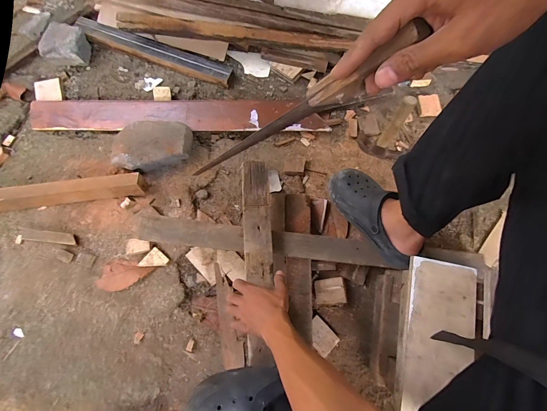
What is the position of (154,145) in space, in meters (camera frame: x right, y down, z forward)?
(-0.320, -0.162, 0.760)

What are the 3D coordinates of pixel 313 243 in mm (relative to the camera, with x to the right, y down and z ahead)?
(90, 87, 643)

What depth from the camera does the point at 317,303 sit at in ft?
2.279

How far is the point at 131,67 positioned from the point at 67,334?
31.62 inches

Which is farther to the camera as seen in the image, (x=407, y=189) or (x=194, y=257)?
(x=194, y=257)

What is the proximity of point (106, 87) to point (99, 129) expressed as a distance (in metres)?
0.171

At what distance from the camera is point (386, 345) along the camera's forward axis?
624 mm

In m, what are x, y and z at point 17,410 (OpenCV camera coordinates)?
(-0.590, 0.471, 0.652)

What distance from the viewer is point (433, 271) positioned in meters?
0.474

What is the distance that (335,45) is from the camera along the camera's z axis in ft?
2.664

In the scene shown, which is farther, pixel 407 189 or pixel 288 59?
pixel 288 59

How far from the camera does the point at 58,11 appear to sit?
1022mm

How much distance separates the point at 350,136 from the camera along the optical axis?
0.831 m

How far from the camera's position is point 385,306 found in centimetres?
63.6

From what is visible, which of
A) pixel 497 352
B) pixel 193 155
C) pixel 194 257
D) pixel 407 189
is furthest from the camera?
pixel 193 155

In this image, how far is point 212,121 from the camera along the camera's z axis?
0.827m

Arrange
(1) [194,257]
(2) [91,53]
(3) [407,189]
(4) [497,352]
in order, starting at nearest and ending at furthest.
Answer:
(4) [497,352]
(3) [407,189]
(1) [194,257]
(2) [91,53]

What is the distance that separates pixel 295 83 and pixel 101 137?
2.022 ft

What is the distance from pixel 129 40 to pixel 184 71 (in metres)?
0.204

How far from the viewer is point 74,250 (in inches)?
29.58

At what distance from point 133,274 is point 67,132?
1.630 ft

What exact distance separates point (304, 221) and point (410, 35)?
51.5cm

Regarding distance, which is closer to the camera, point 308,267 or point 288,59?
point 308,267
